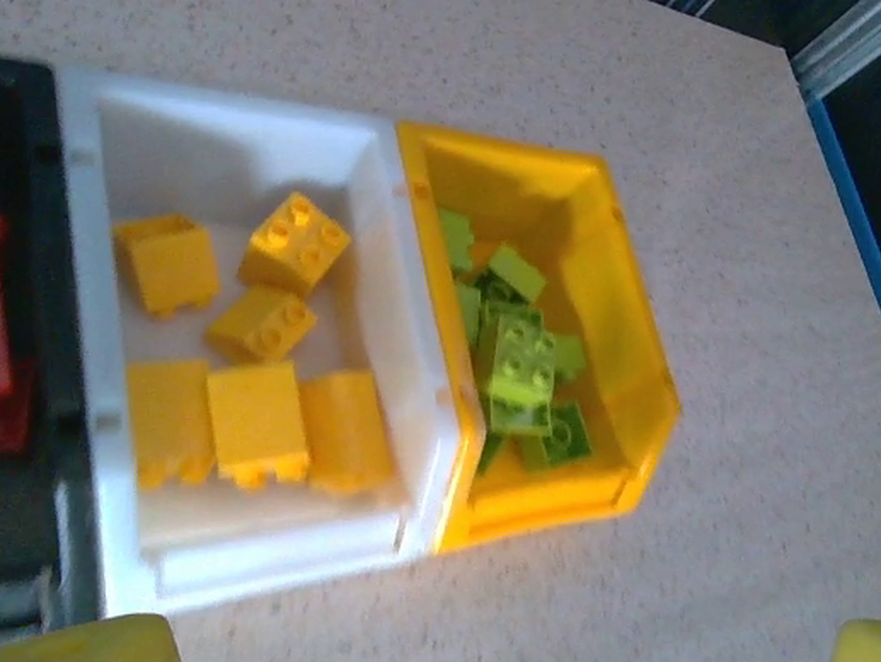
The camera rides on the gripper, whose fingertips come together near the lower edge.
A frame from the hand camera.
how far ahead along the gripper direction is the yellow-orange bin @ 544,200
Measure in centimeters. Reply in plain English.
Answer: Depth-wise, along the approach, the yellow-orange bin @ 544,200 lies in front of the fingers by 30.9 centimeters.
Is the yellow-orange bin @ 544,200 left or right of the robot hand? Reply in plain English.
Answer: The yellow-orange bin @ 544,200 lies to the gripper's right.
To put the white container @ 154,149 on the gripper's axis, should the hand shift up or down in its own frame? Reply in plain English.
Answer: In the gripper frame, the vertical direction toward the white container @ 154,149 is up.
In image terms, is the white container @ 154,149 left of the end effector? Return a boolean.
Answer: True
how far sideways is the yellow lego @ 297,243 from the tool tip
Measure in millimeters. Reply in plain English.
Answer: The arm's lateral step to align the jaws with the yellow lego @ 297,243 is 89 millimeters left.
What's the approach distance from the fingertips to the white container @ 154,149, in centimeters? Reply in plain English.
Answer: The fingertips would draw level with the white container @ 154,149 after a forward move of 19.6 centimeters.
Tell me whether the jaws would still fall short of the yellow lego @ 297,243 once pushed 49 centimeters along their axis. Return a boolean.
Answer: False
